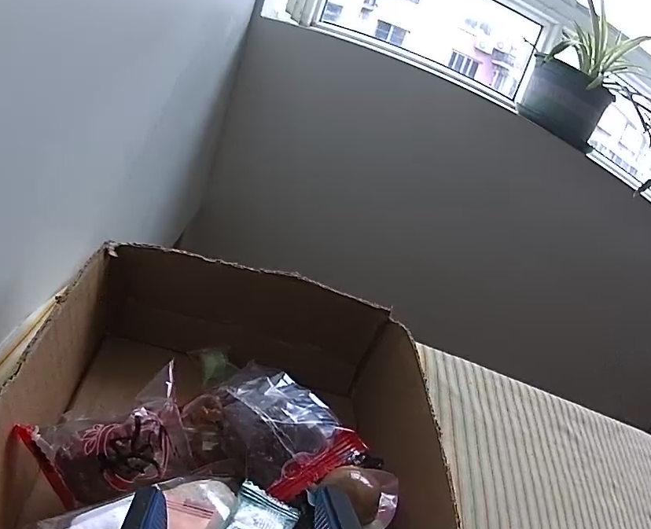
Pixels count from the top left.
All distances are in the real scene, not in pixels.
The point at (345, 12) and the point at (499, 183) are 89.4 cm apart.
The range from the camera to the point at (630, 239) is 74.3 cm.
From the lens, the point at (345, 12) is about 132.6 cm away.
